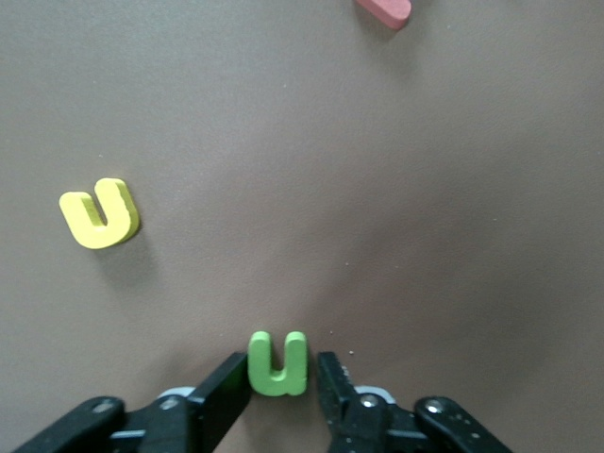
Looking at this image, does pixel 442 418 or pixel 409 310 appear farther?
pixel 409 310

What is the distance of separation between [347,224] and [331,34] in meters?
0.074

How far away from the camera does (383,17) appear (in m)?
0.138

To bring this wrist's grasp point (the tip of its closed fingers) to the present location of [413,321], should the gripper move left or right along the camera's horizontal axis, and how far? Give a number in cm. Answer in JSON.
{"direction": "right", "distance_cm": 5.5}

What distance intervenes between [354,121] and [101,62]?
0.329 ft

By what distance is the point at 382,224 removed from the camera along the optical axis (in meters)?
0.148

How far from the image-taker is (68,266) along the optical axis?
145 mm

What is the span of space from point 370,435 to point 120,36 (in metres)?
0.162

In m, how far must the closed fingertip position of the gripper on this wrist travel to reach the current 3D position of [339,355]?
0.030

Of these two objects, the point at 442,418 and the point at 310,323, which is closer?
the point at 442,418

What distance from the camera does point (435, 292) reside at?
0.151 meters

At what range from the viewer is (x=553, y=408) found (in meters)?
0.156

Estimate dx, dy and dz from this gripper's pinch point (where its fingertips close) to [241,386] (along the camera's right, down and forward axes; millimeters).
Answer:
(-16, 2, -15)

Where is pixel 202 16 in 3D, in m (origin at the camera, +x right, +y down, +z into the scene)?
(-0.039, -0.082, 0.139)

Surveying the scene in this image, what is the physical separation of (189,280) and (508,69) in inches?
6.03

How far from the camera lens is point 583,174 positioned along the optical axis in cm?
14.9

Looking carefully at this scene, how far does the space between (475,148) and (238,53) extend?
101 mm

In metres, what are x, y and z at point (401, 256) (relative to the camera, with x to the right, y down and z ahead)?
(0.039, 0.010, 0.149)

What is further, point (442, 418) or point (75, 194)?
point (75, 194)

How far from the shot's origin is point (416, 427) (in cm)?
10.3

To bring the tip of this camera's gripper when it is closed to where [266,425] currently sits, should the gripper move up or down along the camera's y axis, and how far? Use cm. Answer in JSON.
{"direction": "down", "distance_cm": 2.0}

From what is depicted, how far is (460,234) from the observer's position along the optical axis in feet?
0.489

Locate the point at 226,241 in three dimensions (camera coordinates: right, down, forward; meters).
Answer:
(-0.031, 0.004, 0.146)

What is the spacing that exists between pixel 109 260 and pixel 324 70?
113mm

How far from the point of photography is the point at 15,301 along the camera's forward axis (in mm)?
146
